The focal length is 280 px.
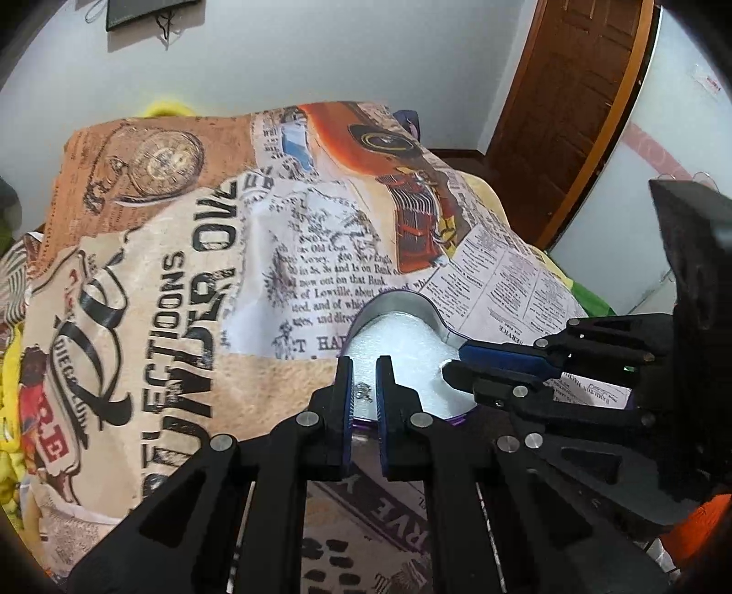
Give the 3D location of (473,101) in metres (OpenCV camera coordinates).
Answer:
(0.728, -1.318, 1.490)

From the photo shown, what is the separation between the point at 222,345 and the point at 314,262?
10.2cm

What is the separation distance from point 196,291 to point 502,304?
0.851ft

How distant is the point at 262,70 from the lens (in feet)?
2.767

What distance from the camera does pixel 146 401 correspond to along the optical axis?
12.5cm

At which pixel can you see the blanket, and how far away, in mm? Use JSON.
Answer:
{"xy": [182, 283], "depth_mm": 190}

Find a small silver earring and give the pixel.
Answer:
[364, 391]

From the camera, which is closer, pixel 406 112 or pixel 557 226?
pixel 557 226

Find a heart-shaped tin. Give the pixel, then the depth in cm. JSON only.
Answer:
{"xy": [396, 297], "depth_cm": 19.7}

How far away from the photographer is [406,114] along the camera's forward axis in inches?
45.69

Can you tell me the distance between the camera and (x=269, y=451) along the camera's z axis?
0.208 feet

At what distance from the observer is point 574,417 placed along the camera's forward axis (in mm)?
76

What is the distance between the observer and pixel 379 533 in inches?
4.25

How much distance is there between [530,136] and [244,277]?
1985mm

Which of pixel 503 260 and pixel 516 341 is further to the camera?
pixel 503 260

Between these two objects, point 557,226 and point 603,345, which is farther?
point 557,226

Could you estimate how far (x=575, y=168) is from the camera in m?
1.211

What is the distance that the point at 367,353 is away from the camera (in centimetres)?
17.9

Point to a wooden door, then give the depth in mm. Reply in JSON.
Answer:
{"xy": [567, 100], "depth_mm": 1054}

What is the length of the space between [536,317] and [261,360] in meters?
0.235

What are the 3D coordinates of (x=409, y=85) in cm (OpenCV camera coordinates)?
(23.4, -115.4, 122.4)
